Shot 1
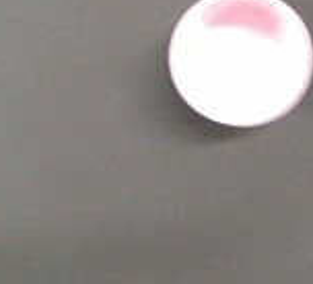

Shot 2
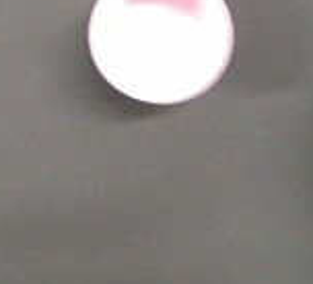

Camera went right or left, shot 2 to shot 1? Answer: left
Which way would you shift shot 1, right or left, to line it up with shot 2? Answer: left
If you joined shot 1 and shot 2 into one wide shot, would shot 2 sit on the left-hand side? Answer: no
